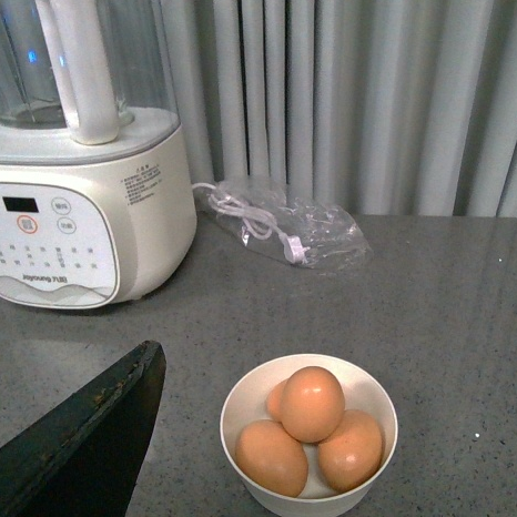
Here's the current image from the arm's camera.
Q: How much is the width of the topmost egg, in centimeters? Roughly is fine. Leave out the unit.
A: 4
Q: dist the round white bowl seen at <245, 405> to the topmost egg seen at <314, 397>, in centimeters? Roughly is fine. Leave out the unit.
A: 7
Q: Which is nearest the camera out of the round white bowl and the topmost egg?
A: topmost egg
